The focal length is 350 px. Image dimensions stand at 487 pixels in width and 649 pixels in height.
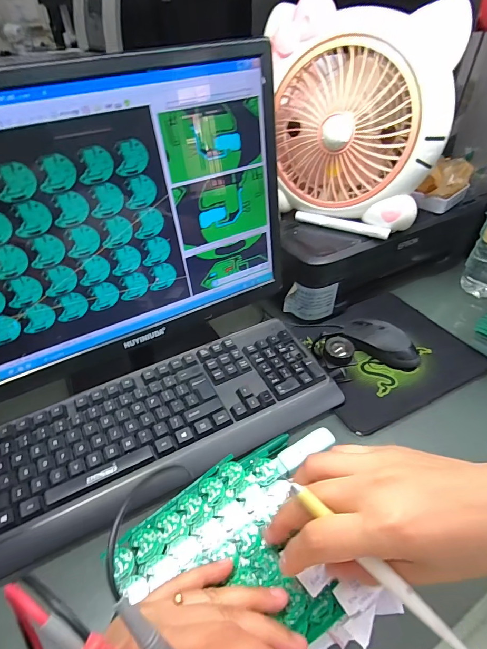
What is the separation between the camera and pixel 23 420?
0.397 meters

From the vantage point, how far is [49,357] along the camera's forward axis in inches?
16.11

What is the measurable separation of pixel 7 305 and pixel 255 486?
0.310m

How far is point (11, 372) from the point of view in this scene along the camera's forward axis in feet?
1.297

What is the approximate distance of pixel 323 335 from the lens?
1.604 feet

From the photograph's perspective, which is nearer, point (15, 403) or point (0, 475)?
point (0, 475)

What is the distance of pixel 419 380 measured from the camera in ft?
1.626

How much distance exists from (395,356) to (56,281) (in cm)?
44.8

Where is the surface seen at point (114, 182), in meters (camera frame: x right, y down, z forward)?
(-0.133, -0.145, 0.366)

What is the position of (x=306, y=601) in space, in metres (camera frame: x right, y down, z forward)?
(0.041, 0.179, 0.219)

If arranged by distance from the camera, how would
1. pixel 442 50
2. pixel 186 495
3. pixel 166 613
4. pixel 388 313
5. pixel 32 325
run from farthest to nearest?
pixel 388 313 → pixel 442 50 → pixel 32 325 → pixel 186 495 → pixel 166 613

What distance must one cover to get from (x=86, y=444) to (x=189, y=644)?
0.865ft

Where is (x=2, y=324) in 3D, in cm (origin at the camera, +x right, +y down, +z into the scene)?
(-25.6, 0.1, 36.7)

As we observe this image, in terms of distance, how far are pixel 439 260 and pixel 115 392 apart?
1.958 ft

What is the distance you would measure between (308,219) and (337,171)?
7.8 cm

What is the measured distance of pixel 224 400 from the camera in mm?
430

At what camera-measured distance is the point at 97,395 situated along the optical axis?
0.423 m

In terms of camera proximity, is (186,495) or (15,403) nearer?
(186,495)

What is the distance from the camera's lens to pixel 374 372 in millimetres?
502

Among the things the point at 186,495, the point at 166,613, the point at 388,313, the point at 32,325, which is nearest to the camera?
the point at 166,613

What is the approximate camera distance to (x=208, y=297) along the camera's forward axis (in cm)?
48.6

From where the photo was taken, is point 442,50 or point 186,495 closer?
point 186,495

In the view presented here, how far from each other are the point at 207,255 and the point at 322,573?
1.174ft
